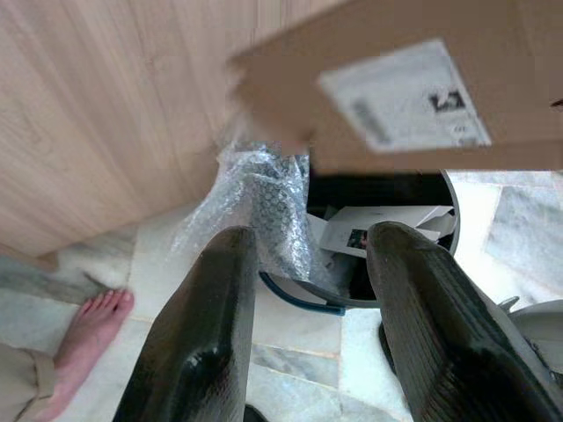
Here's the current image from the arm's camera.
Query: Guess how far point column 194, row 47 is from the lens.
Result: Around 359 millimeters
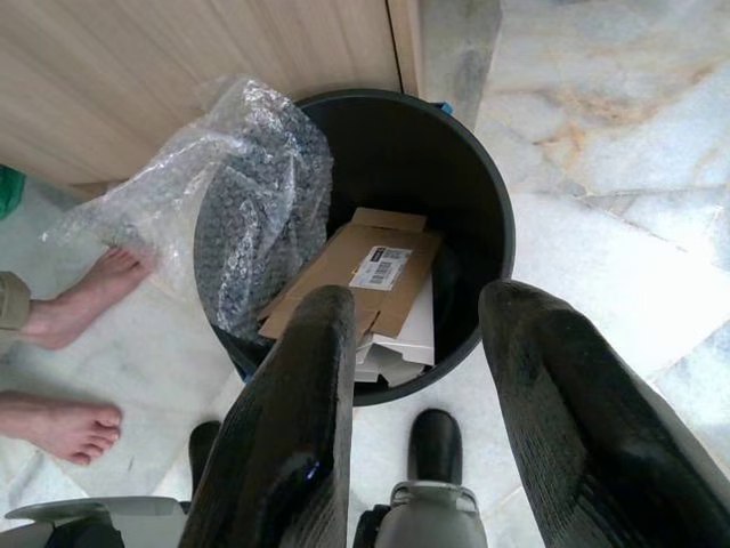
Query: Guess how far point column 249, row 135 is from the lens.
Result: Around 414 millimeters
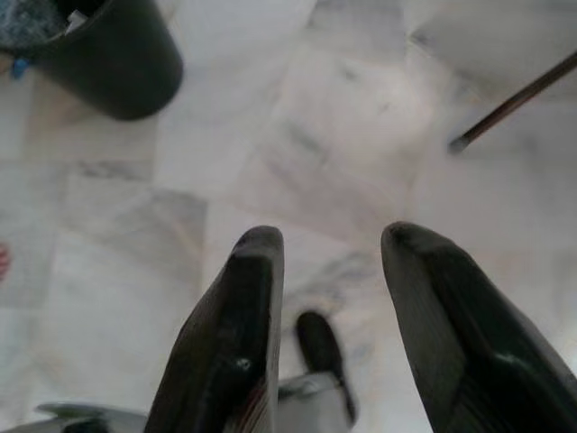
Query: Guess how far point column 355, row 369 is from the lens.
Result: Around 612 millimeters
